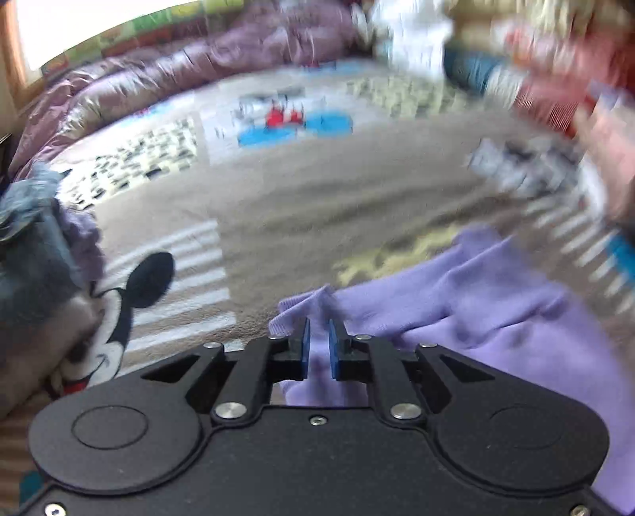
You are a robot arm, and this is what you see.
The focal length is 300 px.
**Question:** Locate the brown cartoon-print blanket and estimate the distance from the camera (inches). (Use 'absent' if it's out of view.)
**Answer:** 298,206, 11.2 inches

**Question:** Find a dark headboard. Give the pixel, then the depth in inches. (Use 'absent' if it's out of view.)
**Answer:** absent

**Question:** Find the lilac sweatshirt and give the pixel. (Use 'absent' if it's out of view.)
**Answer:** 476,310

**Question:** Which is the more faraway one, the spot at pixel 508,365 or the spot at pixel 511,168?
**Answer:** The spot at pixel 511,168.

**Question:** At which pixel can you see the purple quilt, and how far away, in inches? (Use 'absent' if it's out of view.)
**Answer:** 179,76, 32.8 inches

